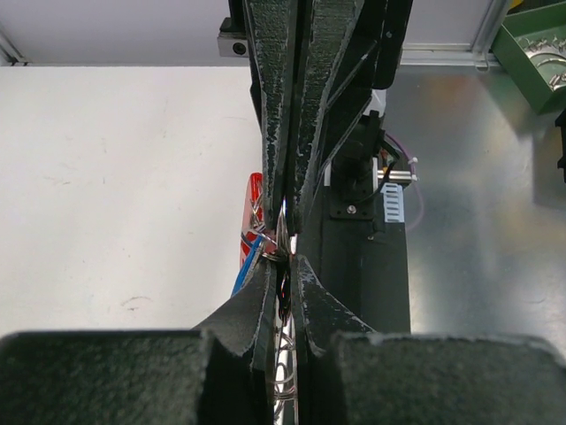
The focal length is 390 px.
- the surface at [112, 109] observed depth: 76 cm
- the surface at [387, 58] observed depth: 15 cm
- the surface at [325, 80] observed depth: 11 cm
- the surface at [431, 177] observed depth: 63 cm
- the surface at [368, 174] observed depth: 62 cm
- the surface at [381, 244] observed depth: 58 cm
